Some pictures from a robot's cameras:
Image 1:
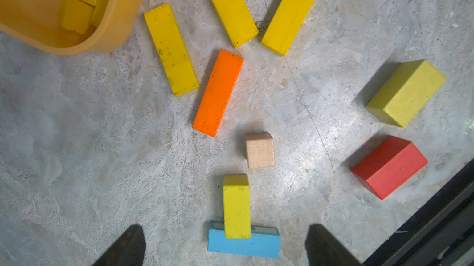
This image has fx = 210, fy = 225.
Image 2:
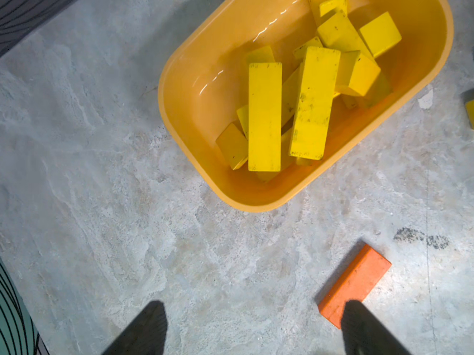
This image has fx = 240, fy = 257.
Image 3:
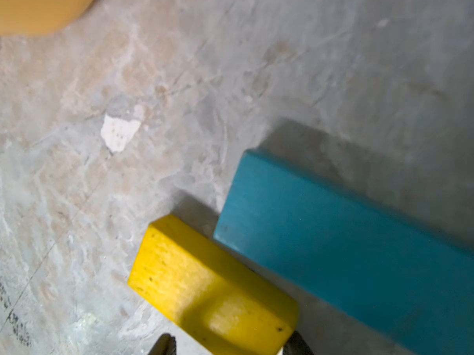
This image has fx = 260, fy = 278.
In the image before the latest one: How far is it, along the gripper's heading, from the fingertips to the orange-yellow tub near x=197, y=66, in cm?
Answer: 20.3 centimeters
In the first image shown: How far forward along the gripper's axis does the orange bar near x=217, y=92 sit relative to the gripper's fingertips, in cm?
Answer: 15.2 centimeters
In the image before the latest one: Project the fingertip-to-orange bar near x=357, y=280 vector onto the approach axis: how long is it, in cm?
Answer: 11.9 centimeters
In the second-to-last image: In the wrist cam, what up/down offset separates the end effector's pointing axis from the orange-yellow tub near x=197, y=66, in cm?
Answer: 6.6 centimeters up
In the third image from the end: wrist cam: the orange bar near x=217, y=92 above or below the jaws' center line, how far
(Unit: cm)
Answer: 0.4 centimeters up
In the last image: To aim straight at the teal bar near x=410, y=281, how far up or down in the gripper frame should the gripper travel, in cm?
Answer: 3.8 centimeters up
